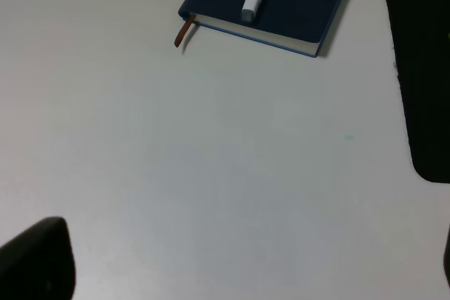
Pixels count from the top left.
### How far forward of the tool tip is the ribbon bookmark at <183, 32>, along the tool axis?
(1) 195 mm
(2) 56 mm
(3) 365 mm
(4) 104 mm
(3)

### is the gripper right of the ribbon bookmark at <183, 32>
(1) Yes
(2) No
(1)

